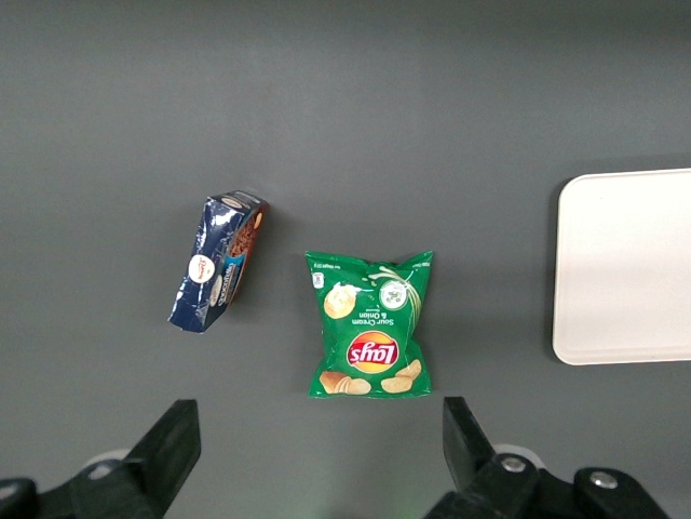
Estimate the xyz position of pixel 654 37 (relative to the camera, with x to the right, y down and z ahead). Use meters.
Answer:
(0.369, -0.274, 0.503)

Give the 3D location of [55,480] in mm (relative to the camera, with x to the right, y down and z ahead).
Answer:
(-453, 333, 645)

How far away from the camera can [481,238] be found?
0.55m

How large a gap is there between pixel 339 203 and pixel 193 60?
24.9cm

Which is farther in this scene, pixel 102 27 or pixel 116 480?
pixel 102 27

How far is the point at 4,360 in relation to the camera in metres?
0.54

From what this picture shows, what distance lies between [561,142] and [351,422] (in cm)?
47.6

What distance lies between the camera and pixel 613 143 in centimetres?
52.8

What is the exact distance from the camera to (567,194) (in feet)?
1.75

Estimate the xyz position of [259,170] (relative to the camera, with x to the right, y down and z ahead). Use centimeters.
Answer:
(-11.4, -12.2, 53.7)

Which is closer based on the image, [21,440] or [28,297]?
[28,297]

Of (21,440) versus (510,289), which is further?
(21,440)

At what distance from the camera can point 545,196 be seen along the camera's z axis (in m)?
0.54

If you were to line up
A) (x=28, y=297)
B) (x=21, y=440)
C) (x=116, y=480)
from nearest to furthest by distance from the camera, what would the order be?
(x=116, y=480) → (x=28, y=297) → (x=21, y=440)

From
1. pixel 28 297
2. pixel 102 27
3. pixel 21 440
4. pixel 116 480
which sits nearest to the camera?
pixel 116 480

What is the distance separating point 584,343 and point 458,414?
54.4 cm

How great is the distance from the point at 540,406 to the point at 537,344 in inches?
3.82

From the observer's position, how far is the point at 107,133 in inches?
20.70

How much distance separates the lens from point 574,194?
535 mm

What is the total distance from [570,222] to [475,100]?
0.20 m

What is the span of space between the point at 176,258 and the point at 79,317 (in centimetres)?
16.5

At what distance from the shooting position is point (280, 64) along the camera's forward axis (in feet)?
1.68

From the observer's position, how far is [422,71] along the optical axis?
0.51m
